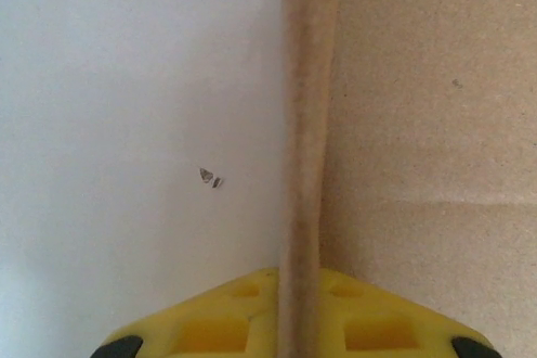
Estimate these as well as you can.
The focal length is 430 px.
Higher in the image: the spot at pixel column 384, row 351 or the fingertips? The fingertips
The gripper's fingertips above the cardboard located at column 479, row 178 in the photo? No
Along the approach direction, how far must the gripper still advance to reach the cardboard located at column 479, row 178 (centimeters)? 1.6 cm
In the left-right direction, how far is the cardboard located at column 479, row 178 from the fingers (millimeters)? Right by 44 mm
